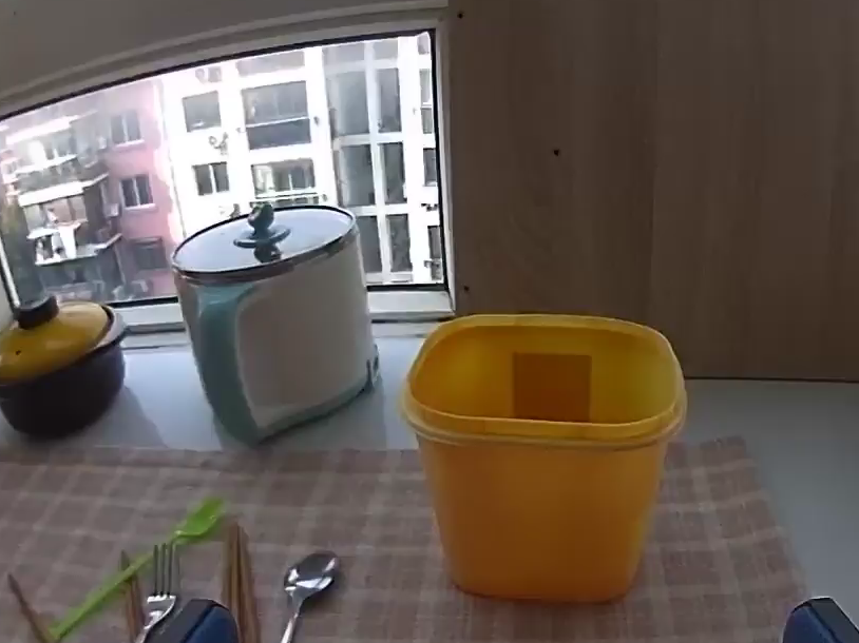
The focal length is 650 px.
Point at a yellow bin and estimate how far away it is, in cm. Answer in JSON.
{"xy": [568, 525], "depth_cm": 33.7}
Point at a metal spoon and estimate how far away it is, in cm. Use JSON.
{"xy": [310, 578], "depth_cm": 39.8}
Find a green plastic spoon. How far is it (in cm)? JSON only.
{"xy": [210, 511], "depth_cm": 44.3}
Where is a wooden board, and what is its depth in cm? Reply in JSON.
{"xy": [774, 130], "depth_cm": 49.4}
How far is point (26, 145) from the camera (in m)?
0.59
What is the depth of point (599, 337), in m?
0.39
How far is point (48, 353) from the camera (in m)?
0.49
